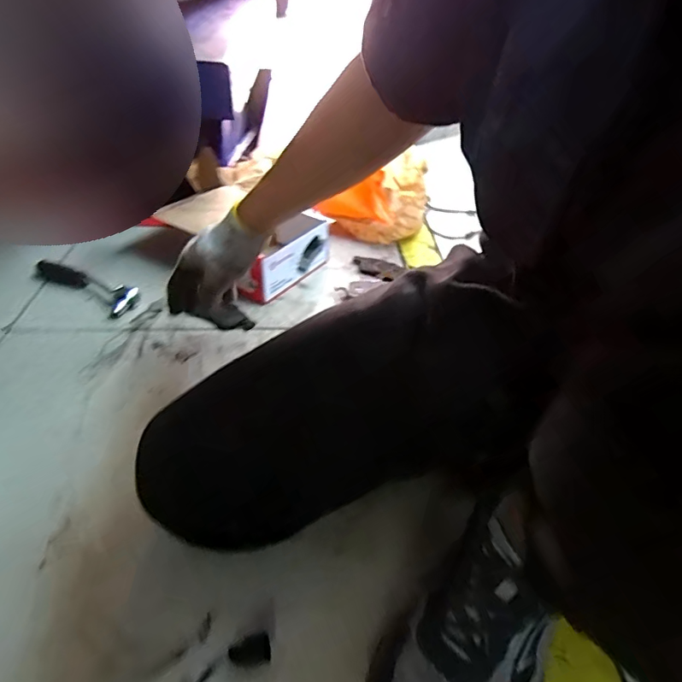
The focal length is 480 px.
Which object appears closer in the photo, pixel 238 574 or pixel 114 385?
pixel 238 574

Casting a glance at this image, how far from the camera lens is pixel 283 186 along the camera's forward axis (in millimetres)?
479

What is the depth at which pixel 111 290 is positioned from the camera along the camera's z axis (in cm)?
75.6

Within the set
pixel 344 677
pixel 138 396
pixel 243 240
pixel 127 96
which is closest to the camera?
pixel 344 677

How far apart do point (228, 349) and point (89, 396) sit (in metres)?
0.18

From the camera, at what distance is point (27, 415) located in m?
0.55

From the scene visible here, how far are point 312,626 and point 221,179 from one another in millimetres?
865

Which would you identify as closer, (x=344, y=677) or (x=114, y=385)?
(x=344, y=677)

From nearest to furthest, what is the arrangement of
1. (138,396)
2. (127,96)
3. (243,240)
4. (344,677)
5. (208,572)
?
(344,677) < (208,572) < (243,240) < (138,396) < (127,96)

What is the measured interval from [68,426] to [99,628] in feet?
0.79

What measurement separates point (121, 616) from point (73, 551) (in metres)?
0.08

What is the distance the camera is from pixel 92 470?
502mm

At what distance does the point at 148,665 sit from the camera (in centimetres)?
37.3

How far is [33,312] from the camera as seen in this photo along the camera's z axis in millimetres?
702

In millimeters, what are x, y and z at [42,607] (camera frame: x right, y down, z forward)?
(-249, 222, 397)

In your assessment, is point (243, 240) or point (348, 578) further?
point (243, 240)

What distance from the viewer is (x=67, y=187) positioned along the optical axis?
88.9 centimetres

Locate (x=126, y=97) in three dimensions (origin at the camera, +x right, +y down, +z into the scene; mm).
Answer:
(-370, -420, 820)

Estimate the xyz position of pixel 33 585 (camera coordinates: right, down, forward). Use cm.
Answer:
(-26.5, 21.1, 41.1)

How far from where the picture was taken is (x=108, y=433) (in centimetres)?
54.7

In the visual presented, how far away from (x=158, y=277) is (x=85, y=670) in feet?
1.88

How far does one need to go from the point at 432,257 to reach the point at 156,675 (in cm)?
72.8

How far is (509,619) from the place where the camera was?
1.106ft
